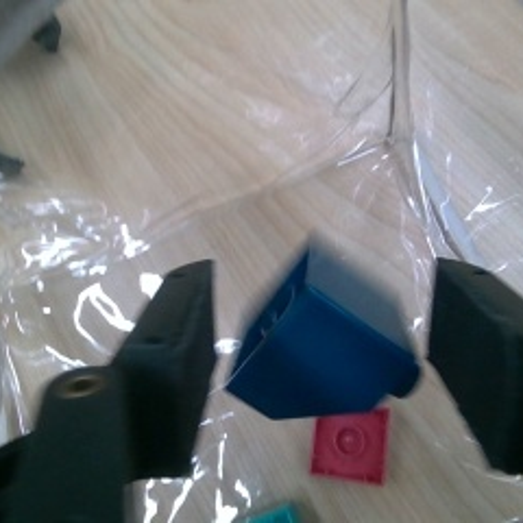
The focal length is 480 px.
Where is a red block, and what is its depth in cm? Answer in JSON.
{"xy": [349, 445], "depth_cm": 20.2}
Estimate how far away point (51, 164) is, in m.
0.274
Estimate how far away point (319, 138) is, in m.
0.256
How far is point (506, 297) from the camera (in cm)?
8.4
